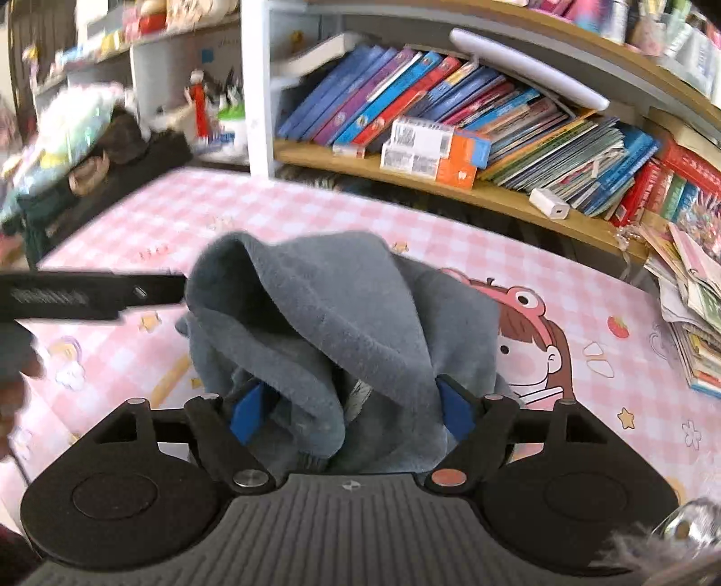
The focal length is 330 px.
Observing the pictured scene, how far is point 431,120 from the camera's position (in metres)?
0.464

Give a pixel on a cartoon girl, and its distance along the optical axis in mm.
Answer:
(536, 347), 297 mm

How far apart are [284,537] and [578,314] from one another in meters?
0.411

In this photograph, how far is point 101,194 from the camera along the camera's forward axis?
445mm

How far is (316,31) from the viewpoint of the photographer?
0.551 metres

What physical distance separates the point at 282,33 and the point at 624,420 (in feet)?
2.455

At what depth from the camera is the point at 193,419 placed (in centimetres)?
7.6

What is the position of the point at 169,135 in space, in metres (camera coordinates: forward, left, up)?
(0.567, 0.371, 0.341)

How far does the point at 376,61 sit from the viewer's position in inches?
17.05

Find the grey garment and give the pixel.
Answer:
(343, 325)

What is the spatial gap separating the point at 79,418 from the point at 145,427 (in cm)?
24.3

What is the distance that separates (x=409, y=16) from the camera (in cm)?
39.0

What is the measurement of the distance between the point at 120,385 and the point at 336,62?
541mm

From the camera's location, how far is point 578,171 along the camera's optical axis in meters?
0.411

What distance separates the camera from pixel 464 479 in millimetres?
54

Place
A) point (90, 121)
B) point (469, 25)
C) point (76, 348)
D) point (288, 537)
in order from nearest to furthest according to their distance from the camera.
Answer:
point (288, 537), point (76, 348), point (469, 25), point (90, 121)

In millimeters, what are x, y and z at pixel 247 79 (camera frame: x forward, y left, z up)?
(429, 158, 346)

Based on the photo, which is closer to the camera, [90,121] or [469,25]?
[469,25]

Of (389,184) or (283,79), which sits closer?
(283,79)
